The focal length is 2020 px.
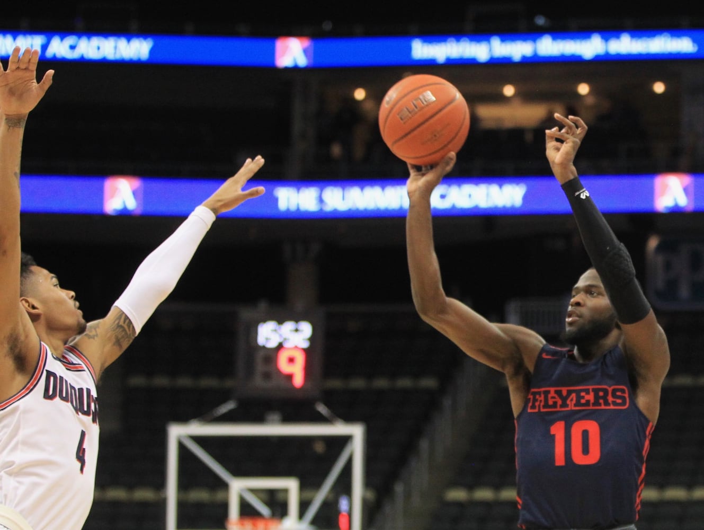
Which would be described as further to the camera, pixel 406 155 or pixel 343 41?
pixel 343 41

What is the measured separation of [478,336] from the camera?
25.9 ft

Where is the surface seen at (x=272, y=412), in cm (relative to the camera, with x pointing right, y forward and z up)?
(-120, 3045, -222)

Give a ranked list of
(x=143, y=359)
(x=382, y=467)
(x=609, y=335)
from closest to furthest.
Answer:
(x=609, y=335), (x=382, y=467), (x=143, y=359)

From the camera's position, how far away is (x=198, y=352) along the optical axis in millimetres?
37000

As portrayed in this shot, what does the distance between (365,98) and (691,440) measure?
508 inches

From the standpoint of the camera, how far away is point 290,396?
25.3 m

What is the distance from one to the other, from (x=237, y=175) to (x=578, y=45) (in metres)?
27.1

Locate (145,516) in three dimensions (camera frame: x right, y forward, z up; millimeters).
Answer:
(-3052, 29969, -3722)

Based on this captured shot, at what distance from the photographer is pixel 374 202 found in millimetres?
33344

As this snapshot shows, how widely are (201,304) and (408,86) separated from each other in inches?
1305

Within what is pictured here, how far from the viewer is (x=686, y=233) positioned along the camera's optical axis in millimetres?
37156

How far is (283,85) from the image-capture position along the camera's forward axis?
38375 millimetres

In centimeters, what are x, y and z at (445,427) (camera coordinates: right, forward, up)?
(151, 3259, -262)

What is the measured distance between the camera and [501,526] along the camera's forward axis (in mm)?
27797

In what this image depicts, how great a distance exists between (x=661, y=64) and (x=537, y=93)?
6138 millimetres

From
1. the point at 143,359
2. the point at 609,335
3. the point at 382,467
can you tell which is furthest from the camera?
the point at 143,359

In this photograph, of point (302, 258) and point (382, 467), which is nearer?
point (382, 467)

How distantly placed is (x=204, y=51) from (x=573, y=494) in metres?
28.9

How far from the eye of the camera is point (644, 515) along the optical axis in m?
28.3

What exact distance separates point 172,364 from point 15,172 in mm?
30597

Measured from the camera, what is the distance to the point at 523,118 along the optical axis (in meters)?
42.7

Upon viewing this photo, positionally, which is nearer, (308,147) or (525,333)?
(525,333)
